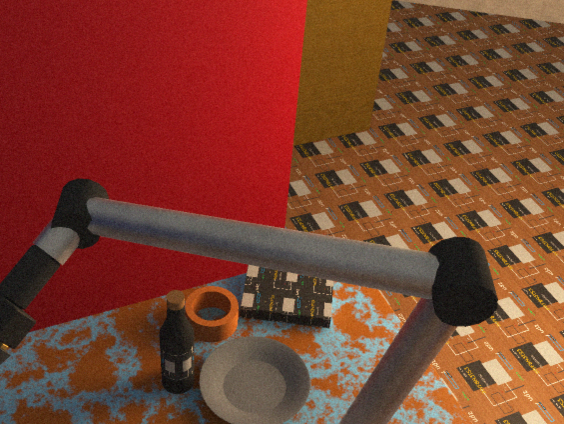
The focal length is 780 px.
For point (377, 242) and the plate seen at (255, 382), which is farther from the camera? Answer in JSON.
=> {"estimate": "point (377, 242)"}
dist the plate seen at (255, 382) to the book seen at (286, 297), in m? Answer in JSON.
=> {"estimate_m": 0.20}
Which is nearer in depth, the bottle seen at (177, 346) or point (417, 331)? Answer in JSON.
=> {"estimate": "point (417, 331)"}
Say the depth of the book seen at (286, 297). (Unit: m) Answer in JSON.
=> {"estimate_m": 1.58}
Compared with point (411, 322), is point (323, 400) farther from the camera? Answer in JSON.
=> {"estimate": true}
